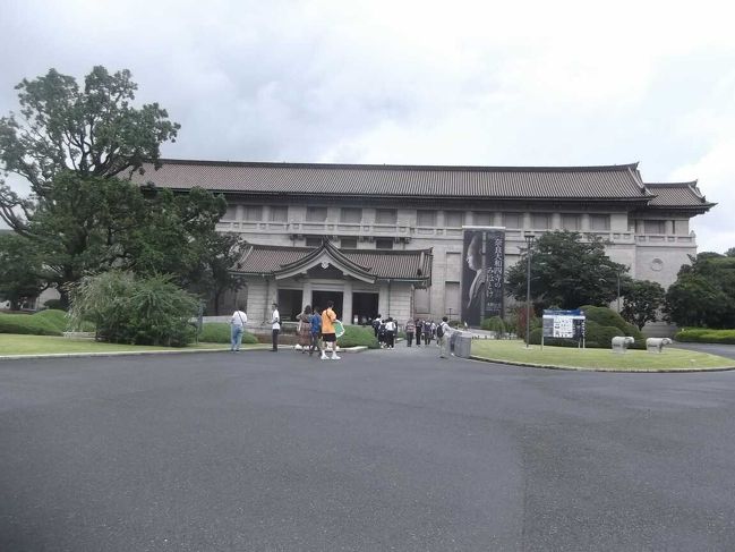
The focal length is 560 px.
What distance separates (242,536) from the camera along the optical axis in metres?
3.68

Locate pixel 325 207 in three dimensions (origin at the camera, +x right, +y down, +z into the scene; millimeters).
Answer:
(-4168, -6756, 55347)

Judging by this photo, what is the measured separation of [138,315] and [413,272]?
22305 millimetres

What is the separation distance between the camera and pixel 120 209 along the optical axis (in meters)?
30.7

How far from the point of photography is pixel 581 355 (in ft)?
68.7

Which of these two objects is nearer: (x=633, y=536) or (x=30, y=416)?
(x=633, y=536)

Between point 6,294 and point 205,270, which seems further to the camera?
point 205,270

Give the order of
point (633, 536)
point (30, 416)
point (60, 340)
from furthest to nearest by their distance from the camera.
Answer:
point (60, 340), point (30, 416), point (633, 536)

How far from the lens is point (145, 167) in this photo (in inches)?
2337

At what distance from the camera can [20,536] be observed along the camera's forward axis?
3590 millimetres

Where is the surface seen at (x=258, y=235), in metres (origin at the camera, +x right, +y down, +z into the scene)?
(-10.63, -3.99, 54.45)

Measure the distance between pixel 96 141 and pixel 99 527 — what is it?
3075 centimetres

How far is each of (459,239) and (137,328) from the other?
121ft

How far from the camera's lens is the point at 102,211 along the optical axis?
96.8 ft

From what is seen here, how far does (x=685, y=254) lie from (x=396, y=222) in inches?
1055

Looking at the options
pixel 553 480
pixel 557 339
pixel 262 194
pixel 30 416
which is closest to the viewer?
pixel 553 480

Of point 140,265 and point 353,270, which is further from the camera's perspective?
point 353,270

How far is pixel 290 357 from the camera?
17424 millimetres

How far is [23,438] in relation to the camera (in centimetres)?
588

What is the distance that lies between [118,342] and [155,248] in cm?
1285

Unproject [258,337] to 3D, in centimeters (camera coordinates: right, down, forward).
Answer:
(-593, 333, 3037)

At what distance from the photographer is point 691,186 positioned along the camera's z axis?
54782mm

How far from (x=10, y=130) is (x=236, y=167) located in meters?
31.0
